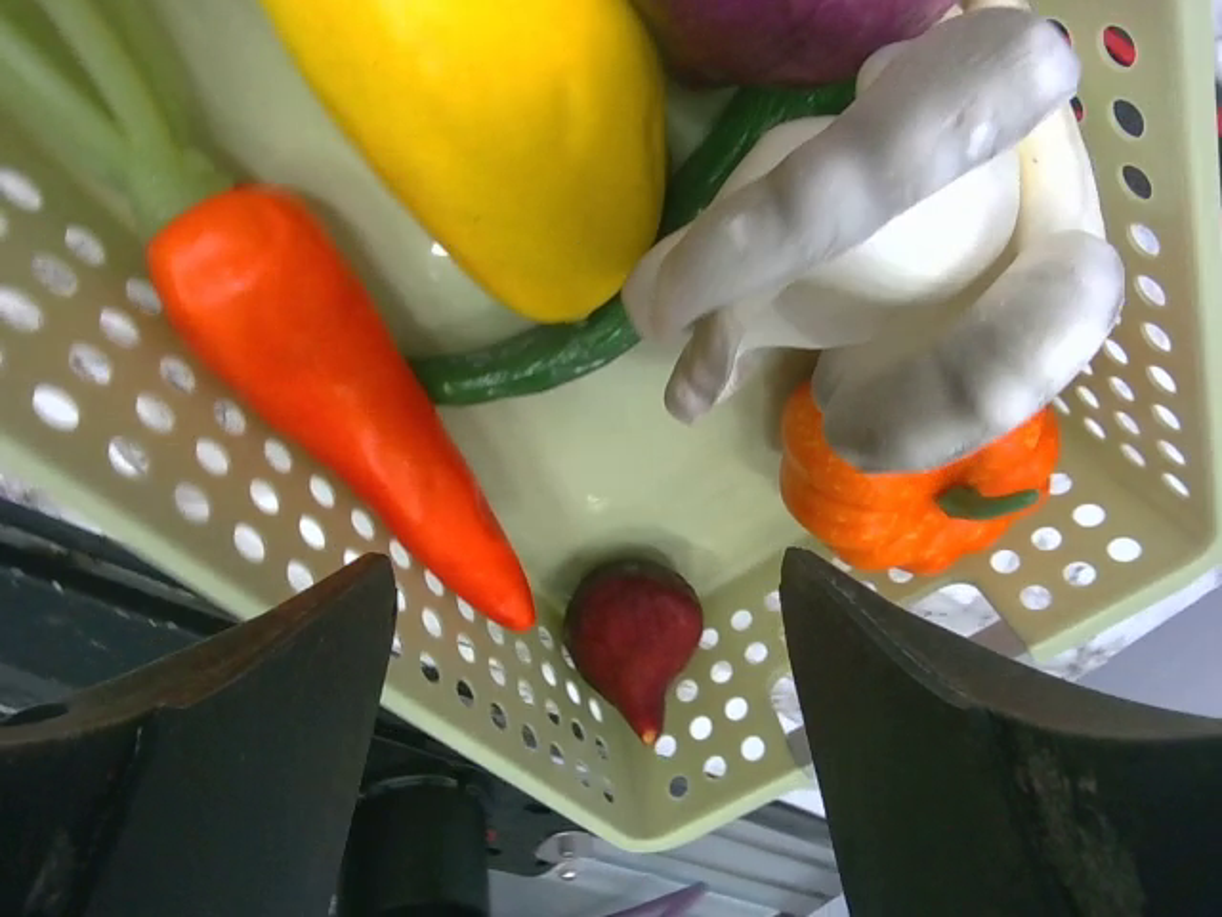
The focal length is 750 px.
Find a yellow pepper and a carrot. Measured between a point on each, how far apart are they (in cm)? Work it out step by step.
Yellow pepper: pixel (506, 119), depth ≈ 13.7 cm
Carrot: pixel (260, 295), depth ≈ 15.8 cm
Gap in the image plane ≈ 6.2 cm
Depth gap = 15.8 - 13.7 = 2.1 cm
Total distance = √(gap in the image plane² + depth gap²) = √(6.2² + 2.1²) = 6.5 cm
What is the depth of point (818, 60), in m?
0.127
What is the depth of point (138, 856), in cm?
6.7
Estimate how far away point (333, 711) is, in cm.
11.2
